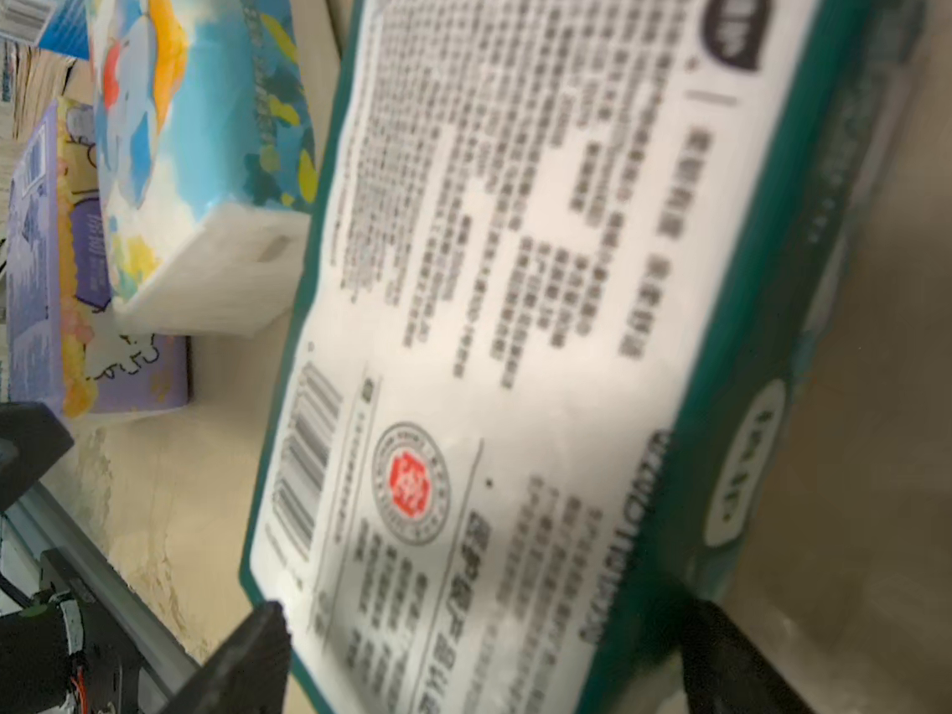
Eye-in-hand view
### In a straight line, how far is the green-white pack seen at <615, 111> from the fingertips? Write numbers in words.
Eighty millimetres.

